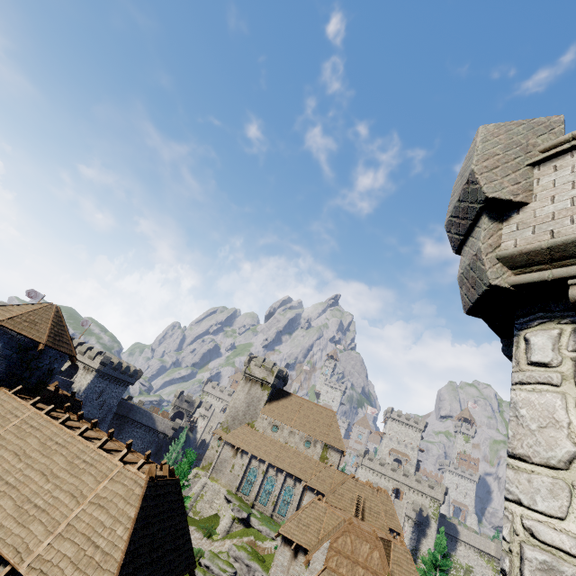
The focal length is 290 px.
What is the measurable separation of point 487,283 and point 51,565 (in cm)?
1523

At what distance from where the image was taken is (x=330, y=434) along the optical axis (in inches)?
1903

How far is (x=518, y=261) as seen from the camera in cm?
367

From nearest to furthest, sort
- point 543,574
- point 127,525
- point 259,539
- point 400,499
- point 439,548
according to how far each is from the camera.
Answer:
1. point 543,574
2. point 127,525
3. point 439,548
4. point 259,539
5. point 400,499

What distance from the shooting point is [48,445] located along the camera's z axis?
13.0 m

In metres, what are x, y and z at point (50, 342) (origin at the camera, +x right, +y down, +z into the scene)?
(-14.35, 3.29, 17.42)

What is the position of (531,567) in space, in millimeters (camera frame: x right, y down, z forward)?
(2108, 2420, 2494)

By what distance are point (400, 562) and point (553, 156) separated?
32916mm

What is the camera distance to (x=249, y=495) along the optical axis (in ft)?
140

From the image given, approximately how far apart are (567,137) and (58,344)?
930 inches

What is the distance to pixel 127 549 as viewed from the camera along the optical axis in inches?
404

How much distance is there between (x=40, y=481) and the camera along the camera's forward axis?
462 inches

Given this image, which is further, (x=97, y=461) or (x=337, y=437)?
(x=337, y=437)

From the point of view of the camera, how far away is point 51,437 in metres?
13.3

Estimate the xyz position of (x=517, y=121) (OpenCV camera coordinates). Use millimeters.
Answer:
(3883, -2815, 4883)

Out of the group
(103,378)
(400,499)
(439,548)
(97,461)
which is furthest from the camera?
(400,499)

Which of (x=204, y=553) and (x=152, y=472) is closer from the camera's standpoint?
(x=152, y=472)

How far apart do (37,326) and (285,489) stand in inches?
1575

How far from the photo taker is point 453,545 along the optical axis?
71938 mm

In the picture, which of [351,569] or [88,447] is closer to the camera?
[88,447]

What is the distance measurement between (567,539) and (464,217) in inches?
161

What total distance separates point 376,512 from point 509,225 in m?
37.0

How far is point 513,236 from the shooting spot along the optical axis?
12.8 ft
